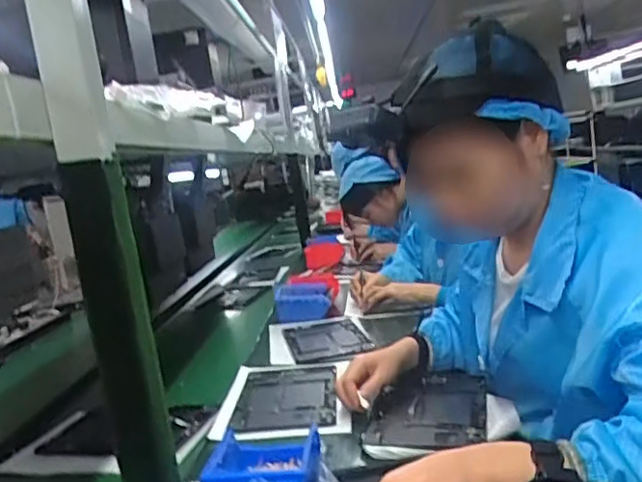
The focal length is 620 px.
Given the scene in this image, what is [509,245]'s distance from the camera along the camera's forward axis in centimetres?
77.9

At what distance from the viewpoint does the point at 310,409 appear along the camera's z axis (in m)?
0.91

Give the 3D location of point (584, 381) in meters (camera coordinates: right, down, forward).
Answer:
(0.265, 0.141, 0.625)

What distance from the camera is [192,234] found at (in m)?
1.88

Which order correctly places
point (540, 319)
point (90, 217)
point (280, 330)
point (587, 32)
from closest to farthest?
point (90, 217) < point (540, 319) < point (280, 330) < point (587, 32)

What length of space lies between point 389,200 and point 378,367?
1006mm

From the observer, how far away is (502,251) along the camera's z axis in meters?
0.80

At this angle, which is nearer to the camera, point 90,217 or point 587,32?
point 90,217

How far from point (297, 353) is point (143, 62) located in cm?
79.4

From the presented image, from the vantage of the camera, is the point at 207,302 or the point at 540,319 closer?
the point at 540,319

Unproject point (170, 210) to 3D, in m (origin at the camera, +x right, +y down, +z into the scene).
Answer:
(-0.418, -0.084, 1.721)

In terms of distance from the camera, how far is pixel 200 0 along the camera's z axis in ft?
6.07

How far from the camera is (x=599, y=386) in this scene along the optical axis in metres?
0.62

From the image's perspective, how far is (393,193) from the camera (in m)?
1.79

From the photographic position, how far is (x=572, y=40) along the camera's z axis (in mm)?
2438

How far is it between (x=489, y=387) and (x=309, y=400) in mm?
266

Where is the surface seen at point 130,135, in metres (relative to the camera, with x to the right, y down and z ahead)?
(-0.221, -0.123, 0.722)

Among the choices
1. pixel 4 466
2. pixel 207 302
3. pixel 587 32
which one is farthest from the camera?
pixel 587 32

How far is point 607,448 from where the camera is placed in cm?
53.0

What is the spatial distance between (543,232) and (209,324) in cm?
120.8

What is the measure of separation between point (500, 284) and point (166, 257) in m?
1.21

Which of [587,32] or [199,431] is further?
[587,32]

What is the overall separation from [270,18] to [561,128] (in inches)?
74.71
